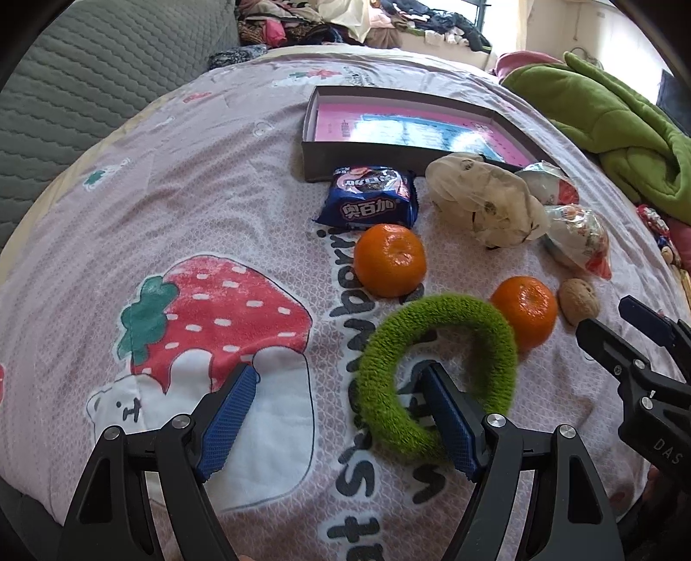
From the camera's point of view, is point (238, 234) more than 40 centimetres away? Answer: No.
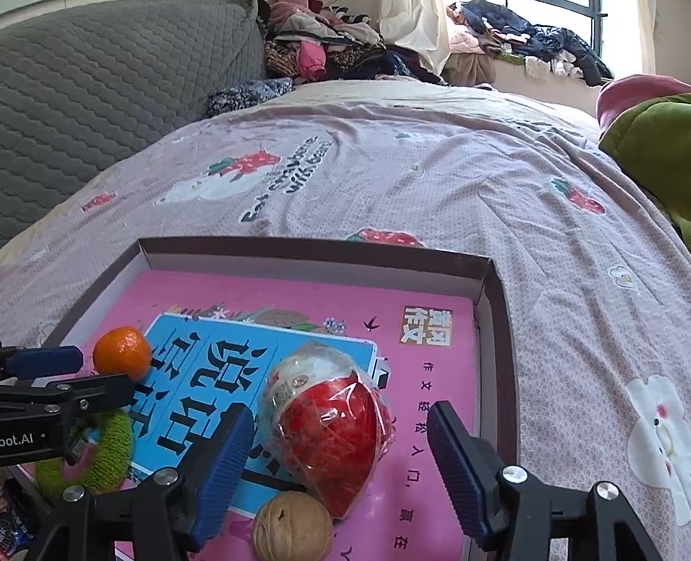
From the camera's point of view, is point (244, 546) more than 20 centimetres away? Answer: No.
